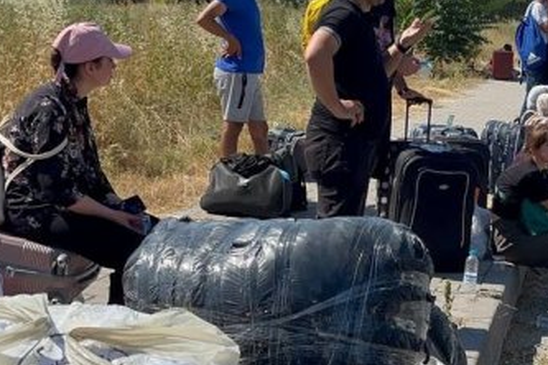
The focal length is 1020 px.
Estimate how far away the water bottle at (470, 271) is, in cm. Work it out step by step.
Endpoints: (469, 249), (463, 288)
Actual span ≈ 22.0 cm
Span in pixels = √((469 − 463)² + (288 − 249)²) = 39 px
Distance from the camera = focal length × actual span ÷ span in pixels = 1020 × 22.0 ÷ 39 = 575.4 cm
